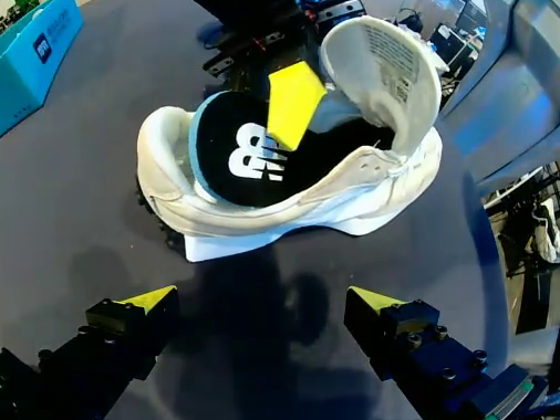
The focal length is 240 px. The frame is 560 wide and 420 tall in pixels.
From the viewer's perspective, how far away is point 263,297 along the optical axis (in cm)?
18.8

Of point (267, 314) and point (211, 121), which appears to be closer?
point (211, 121)

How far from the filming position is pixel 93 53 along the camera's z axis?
9.90 inches

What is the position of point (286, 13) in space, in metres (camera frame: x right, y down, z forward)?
(0.007, -0.127, 0.113)

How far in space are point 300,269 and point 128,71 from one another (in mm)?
351

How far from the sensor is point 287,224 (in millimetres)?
137

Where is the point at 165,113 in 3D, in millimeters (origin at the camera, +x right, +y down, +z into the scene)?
(-55, -47, 97)

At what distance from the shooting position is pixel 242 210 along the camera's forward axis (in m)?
0.122

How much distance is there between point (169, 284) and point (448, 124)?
791mm

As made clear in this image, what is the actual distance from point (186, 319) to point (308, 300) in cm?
10.6

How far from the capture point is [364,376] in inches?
6.90

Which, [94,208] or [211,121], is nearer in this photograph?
[211,121]

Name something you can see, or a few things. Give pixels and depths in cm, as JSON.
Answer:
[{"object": "black insole", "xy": [244, 147], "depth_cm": 11.9}]

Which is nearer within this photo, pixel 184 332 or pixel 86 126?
pixel 184 332

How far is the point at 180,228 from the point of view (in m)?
0.126

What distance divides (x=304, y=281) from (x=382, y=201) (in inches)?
3.70

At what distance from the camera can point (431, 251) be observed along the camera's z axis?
0.747ft

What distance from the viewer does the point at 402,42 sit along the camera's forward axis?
7.5 centimetres
